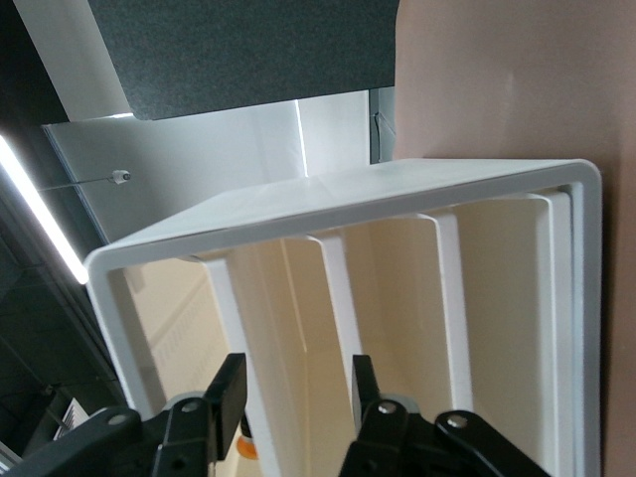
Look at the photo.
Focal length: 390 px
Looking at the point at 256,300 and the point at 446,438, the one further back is the point at 256,300.
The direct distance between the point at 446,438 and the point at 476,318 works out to 307 mm.
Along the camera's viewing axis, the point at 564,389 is 251 mm out.
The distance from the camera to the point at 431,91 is 465 mm.
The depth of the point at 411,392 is 468 mm.
